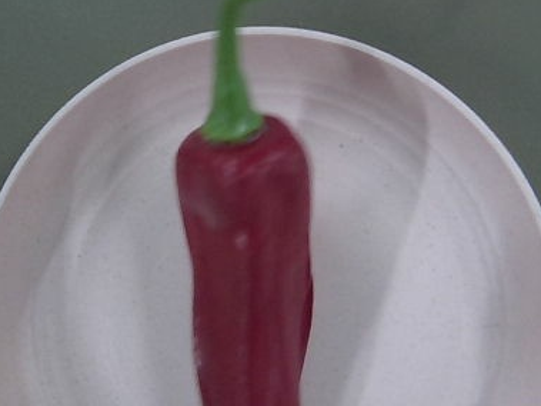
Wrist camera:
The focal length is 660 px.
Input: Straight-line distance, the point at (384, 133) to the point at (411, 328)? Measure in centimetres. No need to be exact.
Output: 7 centimeters
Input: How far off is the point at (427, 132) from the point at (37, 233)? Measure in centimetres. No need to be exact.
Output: 15 centimeters
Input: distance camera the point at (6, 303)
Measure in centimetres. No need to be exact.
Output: 24 centimeters
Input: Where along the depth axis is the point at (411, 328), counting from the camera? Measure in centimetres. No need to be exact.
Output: 24 centimeters
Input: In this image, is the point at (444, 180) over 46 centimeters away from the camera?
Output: no
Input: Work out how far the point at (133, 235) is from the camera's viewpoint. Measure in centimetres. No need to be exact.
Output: 25 centimeters
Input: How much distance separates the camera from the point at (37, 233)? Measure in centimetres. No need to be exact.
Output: 24 centimeters
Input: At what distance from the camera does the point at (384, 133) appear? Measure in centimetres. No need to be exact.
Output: 24 centimeters
